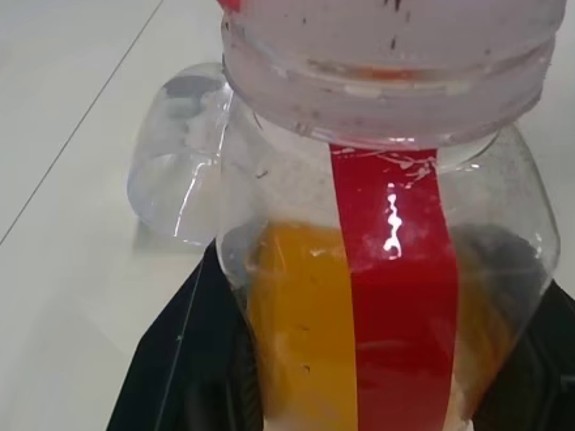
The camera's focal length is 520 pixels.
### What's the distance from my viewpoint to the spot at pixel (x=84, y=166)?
Close to 33.1 cm.

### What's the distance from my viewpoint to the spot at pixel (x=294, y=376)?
Close to 6.5 cm.

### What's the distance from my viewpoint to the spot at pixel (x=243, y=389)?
Close to 6.5 cm.

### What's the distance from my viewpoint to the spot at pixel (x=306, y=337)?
Close to 6.1 cm.

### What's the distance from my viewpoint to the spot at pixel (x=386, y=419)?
Close to 6.6 cm.

